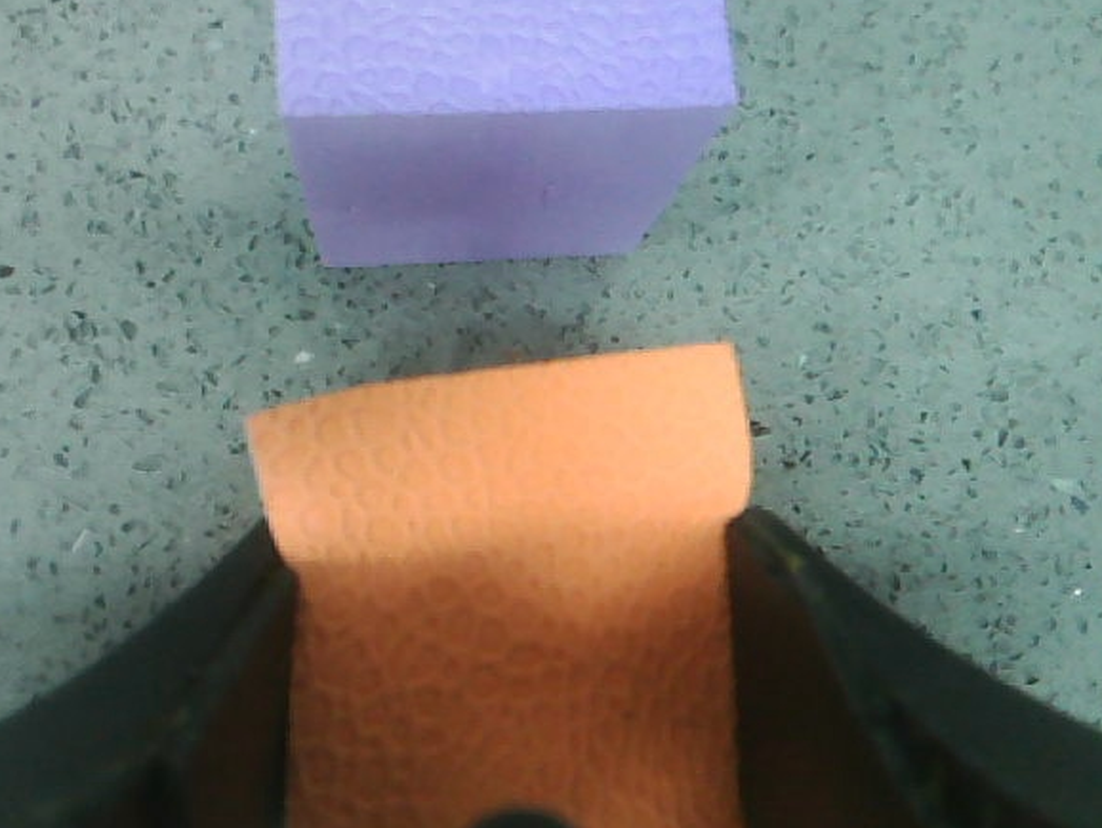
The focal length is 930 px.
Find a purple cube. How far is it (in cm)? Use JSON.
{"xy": [510, 100], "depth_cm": 12.0}
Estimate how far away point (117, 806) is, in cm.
6.4
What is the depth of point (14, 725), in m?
0.072
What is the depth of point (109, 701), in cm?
7.6
